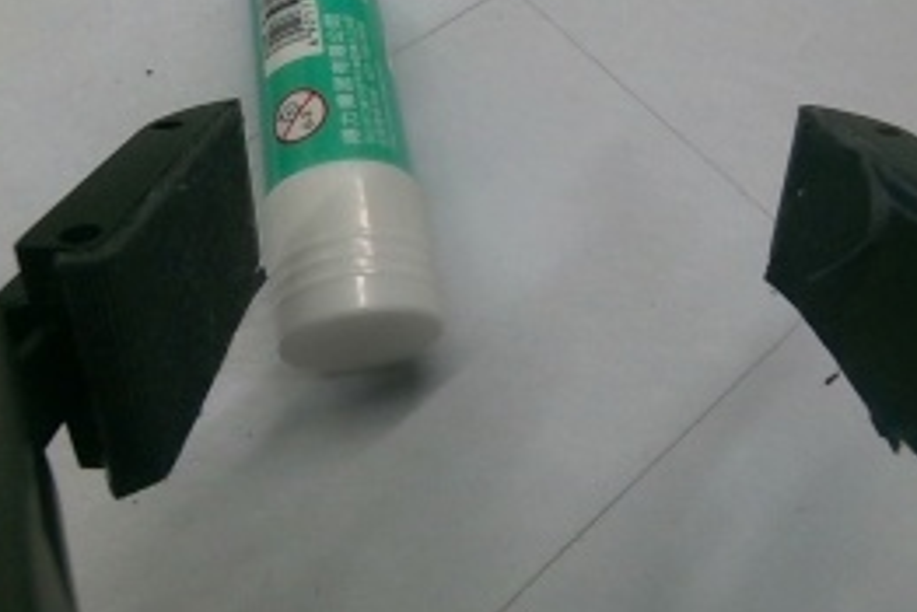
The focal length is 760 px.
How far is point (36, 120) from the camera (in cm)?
14.7
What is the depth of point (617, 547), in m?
0.115
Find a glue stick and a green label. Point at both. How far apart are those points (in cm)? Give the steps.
Glue stick: at (344, 229), depth ≈ 11.2 cm
Green label: at (327, 110), depth ≈ 12.1 cm
Offset in the image plane ≈ 1.9 cm
Depth offset = 12.1 - 11.2 = 0.9 cm
Distance = √(offset in the image plane² + depth offset²) = √(1.9² + 0.9²) = 2.1 cm
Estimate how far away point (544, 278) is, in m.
0.135
